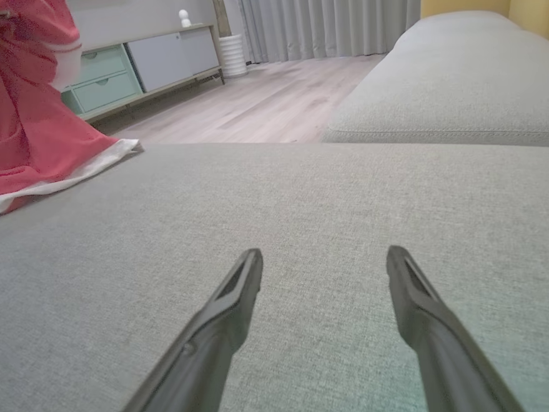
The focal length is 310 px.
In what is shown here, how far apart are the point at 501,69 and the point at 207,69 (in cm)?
269.2

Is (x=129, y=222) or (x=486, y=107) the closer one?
(x=129, y=222)

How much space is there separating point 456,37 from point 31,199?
1.25 metres

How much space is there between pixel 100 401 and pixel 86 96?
7.472 feet

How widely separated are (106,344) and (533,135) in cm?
55.4

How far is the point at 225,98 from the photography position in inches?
100.82

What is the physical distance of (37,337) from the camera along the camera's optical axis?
201 mm

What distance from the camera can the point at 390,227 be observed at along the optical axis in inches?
7.98

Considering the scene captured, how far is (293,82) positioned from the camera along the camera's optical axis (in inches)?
104.61

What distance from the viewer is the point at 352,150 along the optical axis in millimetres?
349

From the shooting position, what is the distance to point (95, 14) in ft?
7.87

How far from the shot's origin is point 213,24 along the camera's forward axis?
9.537 feet

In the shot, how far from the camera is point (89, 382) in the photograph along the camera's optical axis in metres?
0.17

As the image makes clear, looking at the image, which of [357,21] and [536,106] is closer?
[536,106]

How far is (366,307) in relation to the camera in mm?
155

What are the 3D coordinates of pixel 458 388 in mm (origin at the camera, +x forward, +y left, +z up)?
(54, -37, -37)

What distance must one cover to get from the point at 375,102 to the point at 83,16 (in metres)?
2.53

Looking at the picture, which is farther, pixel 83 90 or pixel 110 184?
pixel 83 90

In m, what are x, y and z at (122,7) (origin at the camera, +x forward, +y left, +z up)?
(2.559, 1.126, 1.476)

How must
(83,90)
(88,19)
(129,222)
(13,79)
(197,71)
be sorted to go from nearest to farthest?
(129,222)
(13,79)
(83,90)
(88,19)
(197,71)

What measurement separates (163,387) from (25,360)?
0.600ft

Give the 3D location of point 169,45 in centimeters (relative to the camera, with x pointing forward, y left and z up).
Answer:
(251.2, 76.8, 119.1)

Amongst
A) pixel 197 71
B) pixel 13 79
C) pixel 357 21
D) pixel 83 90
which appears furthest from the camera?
pixel 357 21
